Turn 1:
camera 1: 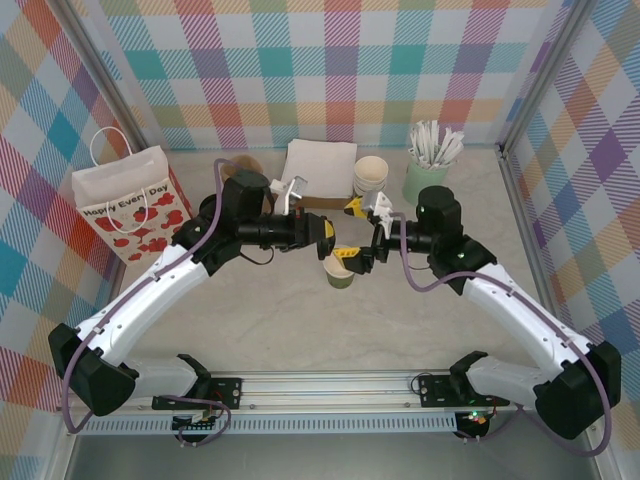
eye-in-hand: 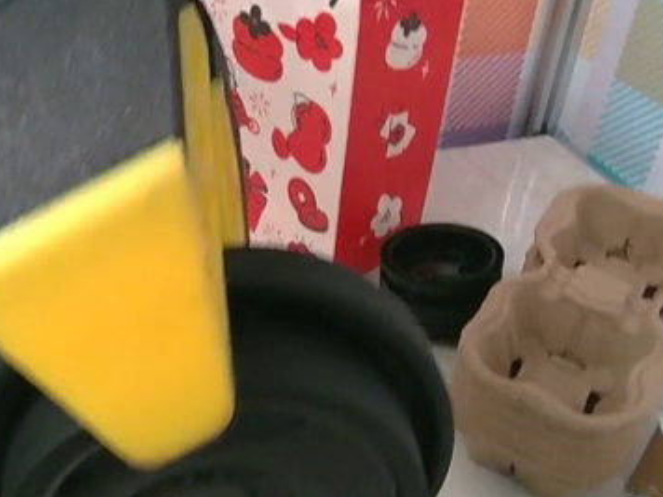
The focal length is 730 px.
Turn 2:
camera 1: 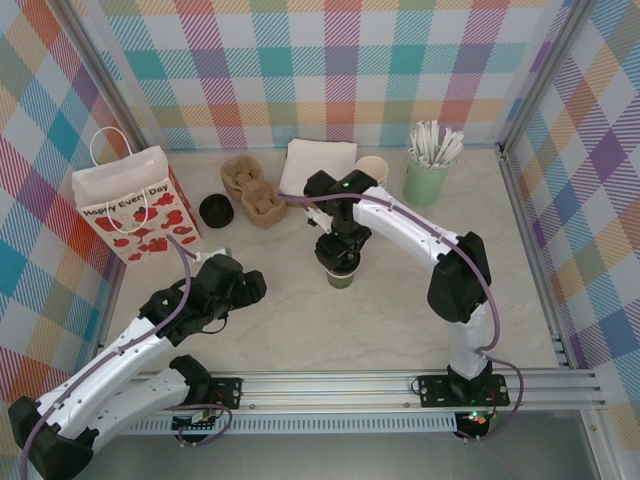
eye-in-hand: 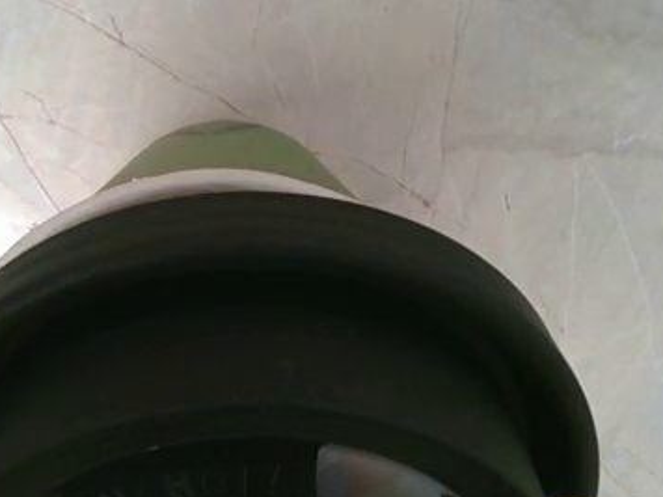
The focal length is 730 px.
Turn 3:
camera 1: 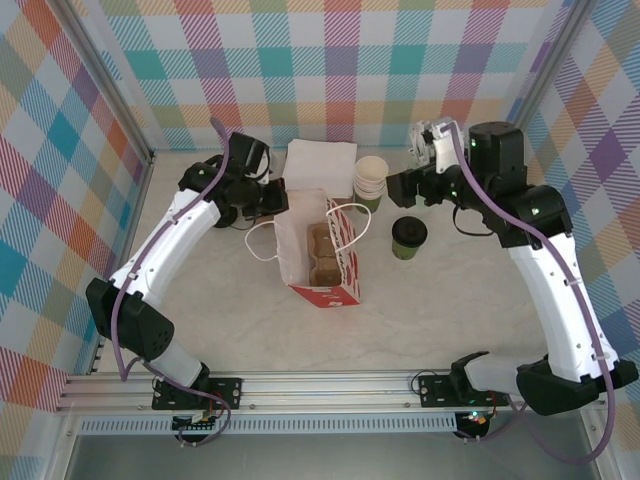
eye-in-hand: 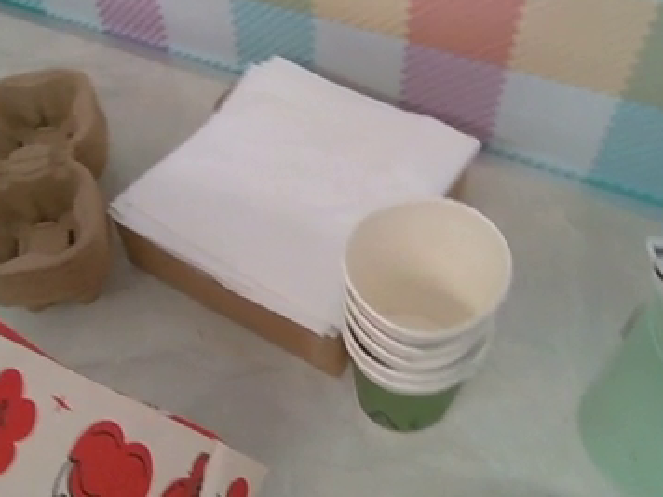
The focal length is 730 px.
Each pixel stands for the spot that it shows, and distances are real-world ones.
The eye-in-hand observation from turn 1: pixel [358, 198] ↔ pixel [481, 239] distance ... 0.098 metres
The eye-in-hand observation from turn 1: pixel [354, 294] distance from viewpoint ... 0.113 metres
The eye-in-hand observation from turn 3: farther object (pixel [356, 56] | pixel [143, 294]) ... pixel [356, 56]
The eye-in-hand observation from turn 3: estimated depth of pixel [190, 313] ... 0.575 metres
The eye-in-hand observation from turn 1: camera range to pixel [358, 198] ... 0.569 metres
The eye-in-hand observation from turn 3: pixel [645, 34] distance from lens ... 0.552 metres
